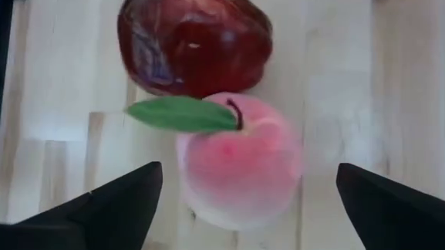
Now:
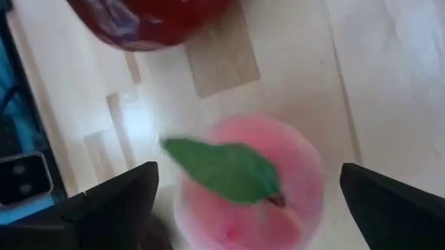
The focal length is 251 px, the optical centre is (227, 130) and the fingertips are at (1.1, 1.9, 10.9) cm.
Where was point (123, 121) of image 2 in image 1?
[99, 142]
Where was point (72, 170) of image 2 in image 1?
[13, 169]
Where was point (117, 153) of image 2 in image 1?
[78, 170]
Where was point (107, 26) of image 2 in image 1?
[140, 66]
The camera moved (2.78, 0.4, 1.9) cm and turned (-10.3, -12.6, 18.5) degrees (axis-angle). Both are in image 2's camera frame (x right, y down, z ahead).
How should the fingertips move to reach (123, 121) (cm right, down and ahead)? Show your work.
In image 1: (99, 142)
Lens distortion: small
Corrected for the turn = (99, 142) rotated by (10.3, 12.6, -18.5) degrees = (165, 127)
Disparity in x = 165 - 123 = 42 px
Pixels from centre = 165 - 227 = -62 px
Depth = (focal length × move right - pixels from centre × move ahead) / disparity = (251 × 2.78 - (-62) × 1.9) / 42 = (697.78 - (-117.8)) / 42 = 815.58 / 42 = 19.4 cm
Right of the camera = (x - centre x) × depth / focal length = (123 - 227) × 19.4 / 251 = -8.0 cm
Down from the camera = (y - centre y) × depth / focal length = (121 - 130) × 19.4 / 251 = -0.7 cm
From the fingertips = (right, down, depth) - fingertips = (-8.0, -0.7, 19.4) - (1.1, 1.9, 10.9) = (-9.1, -2.6, 8.5) cm
Between the fingers? no
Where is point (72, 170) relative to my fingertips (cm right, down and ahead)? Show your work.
In image 1: (13, 169)
Lens distortion: small
Corrected for the turn = (13, 169) rotated by (10.3, 12.6, -18.5) degrees = (110, 169)
Disparity in x = 110 - 72 = 38 px
Pixels from centre = 110 - 227 = -117 px
Depth = (focal length × move right - pixels from centre × move ahead) / disparity = (251 × 2.78 - (-117) × 1.9) / 38 = (697.78 - (-222.3)) / 38 = 920.08 / 38 = 24.2 cm
Right of the camera ≈ -15.1 cm
Down from the camera ≈ 3.8 cm
From the fingertips = (right, down, depth) - fingertips = (-15.1, 3.8, 24.2) - (1.1, 1.9, 10.9) = (-16.2, 1.9, 13.3) cm
Between the fingers? no
